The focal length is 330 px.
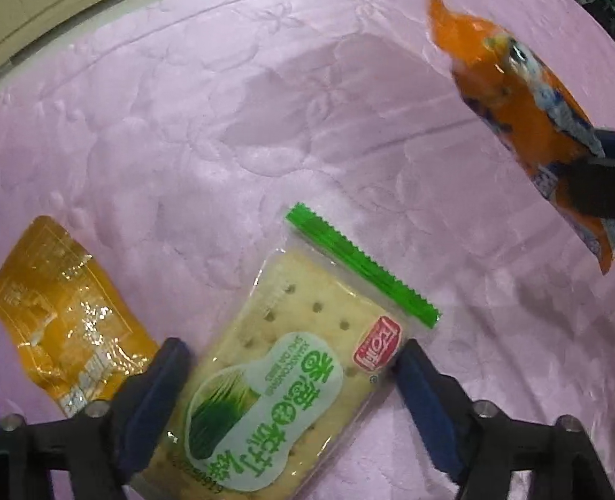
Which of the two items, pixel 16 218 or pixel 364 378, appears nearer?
pixel 364 378

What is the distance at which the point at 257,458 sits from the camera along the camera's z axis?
0.295ft

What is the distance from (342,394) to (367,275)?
0.136 ft

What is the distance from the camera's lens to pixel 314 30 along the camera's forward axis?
0.540 feet

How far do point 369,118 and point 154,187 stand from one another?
0.104 meters

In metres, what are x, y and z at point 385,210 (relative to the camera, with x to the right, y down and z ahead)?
(0.032, -0.016, 0.132)

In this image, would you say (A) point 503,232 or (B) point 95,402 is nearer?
(B) point 95,402

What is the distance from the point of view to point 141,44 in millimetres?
158

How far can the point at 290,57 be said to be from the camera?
0.156m

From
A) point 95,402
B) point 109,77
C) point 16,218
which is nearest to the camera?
point 95,402

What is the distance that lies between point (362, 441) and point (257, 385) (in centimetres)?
4.6

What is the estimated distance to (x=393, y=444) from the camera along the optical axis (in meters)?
0.105

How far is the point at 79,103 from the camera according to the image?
0.144 metres

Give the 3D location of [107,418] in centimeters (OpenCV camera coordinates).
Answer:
(-5.0, 4.3, 6.3)

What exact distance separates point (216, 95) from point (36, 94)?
0.142 m

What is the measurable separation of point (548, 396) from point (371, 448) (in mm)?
90

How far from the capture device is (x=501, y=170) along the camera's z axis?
14.3 cm

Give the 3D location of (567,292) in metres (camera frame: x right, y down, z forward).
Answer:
(0.132, 0.020, 0.127)

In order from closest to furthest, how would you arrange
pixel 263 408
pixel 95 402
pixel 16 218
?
pixel 95 402
pixel 263 408
pixel 16 218

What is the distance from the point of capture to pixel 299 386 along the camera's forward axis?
0.097 m

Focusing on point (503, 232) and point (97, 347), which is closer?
point (97, 347)

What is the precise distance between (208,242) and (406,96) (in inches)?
4.81

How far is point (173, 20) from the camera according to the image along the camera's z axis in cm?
16.6
